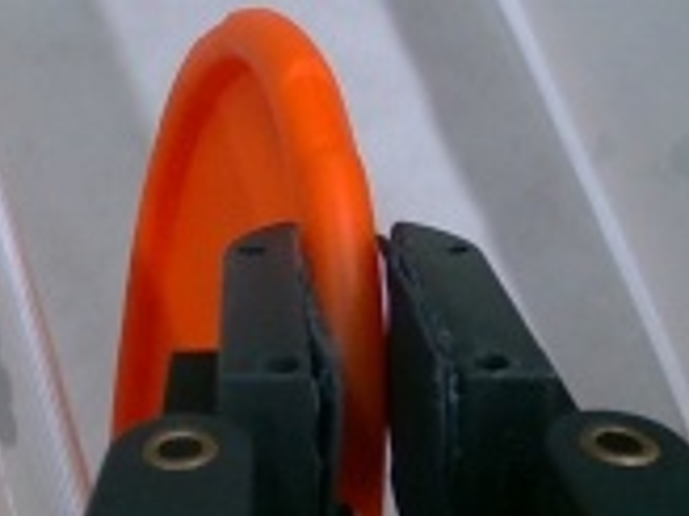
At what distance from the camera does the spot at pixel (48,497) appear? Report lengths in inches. 4.6 inches or so.
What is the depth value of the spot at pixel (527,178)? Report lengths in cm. Maybe 39.5 centimeters.
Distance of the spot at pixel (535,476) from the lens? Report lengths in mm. Depth: 76 millimeters.
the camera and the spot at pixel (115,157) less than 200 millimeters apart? no
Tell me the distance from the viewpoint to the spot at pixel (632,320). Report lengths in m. Approximately 0.394 meters.
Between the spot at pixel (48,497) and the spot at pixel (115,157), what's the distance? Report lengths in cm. My estimate is 23.4 centimeters.
